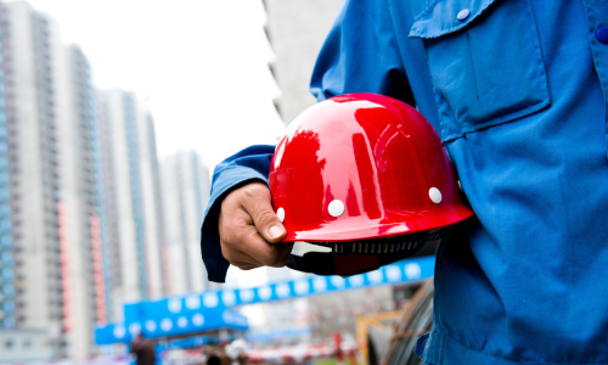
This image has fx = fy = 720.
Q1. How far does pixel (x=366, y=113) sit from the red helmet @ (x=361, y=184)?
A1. about 0.095 metres

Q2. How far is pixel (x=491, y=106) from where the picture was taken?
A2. about 0.927 metres

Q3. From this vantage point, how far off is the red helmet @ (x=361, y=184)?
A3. about 0.951 metres

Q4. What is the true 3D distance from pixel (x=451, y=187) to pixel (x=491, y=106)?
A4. about 0.119 metres

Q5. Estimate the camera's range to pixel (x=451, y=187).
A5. about 0.954 metres

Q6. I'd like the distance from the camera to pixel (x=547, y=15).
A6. about 0.914 metres

